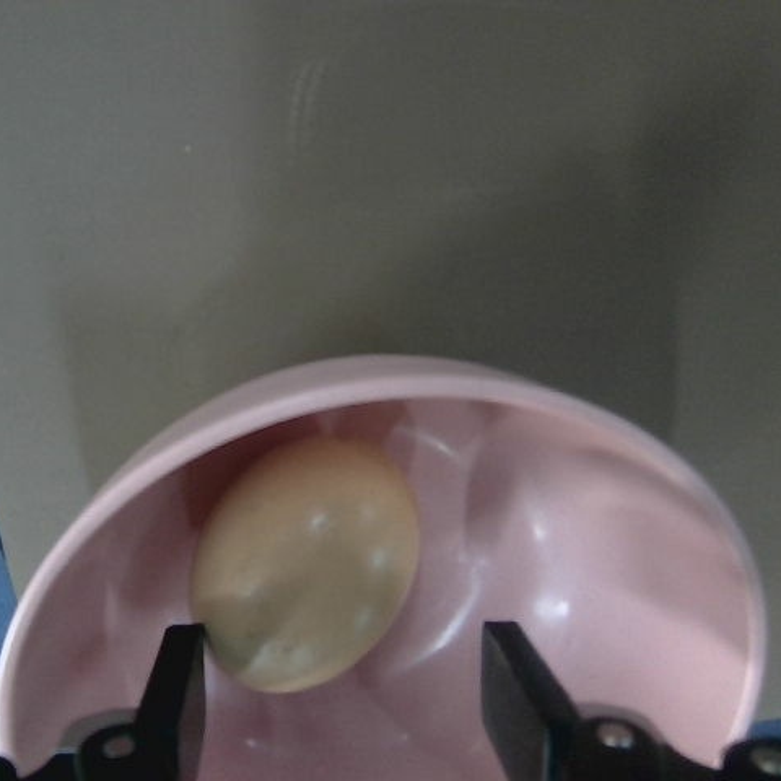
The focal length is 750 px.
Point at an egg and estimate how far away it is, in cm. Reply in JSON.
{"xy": [306, 549], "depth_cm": 13.9}
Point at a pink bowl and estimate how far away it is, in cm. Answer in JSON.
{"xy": [567, 527], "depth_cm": 15.8}
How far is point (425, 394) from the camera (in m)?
0.108
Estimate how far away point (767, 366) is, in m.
0.172
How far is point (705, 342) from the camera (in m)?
0.168
